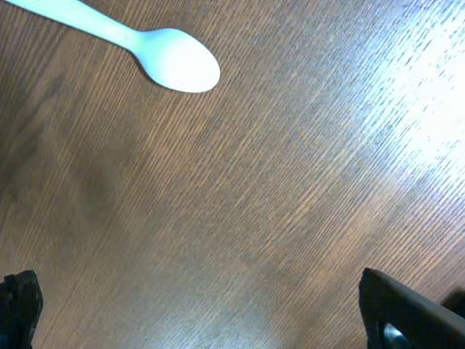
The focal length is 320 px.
How far to go forward till I'm level with the white spoon, in centimeters? Answer: 12.8 centimetres
Is the white spoon left or right of the gripper, and by how much, in centimeters? Answer: Left: 0.9 centimetres
Give the vertical distance between the gripper's pointing direction and the white spoon in the hand-mounted camera view. (in centimeters) Answer: Up: 5.3 centimetres
